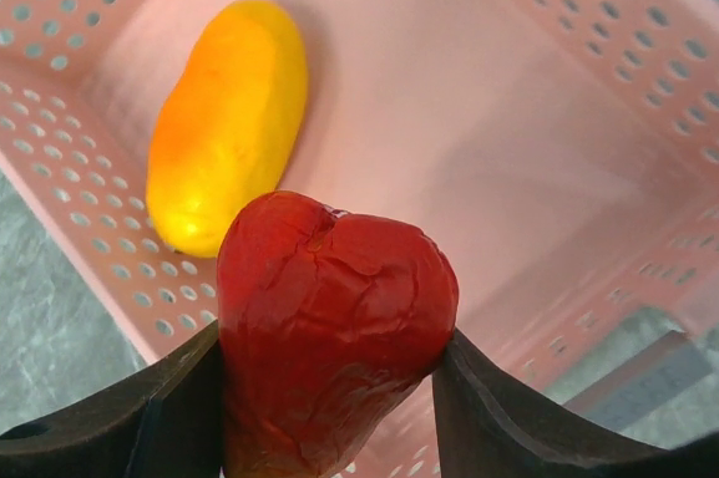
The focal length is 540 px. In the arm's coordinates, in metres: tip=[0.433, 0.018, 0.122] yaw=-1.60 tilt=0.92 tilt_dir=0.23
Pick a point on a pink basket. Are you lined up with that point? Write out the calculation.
Pink basket: at (556, 112)
Going straight down, the gripper lands at: (334, 332)
Offset right in the picture ≈ 0.060 m
Offset up in the picture ≈ 0.086 m
Picture right, in the arm's axes = (cos(yaw), sin(yaw)) = (cos(-1.60), sin(-1.60)) = (-0.029, -1.000)
Picture up, in the arm's axes = (-sin(yaw), cos(yaw)) = (1.000, -0.029)
Move = offset right × picture right + offset up × picture up = 0.060 × (-0.029, -1.000) + 0.086 × (1.000, -0.029) = (0.084, -0.062) m
New position = tip + move = (0.433, 0.018) + (0.084, -0.062) = (0.517, -0.044) m
Length of the move = √(0.084² + (-0.062)²) = 0.104 m
Lined up (within 0.02 m)? 0.104 ≥ 0.02, so no
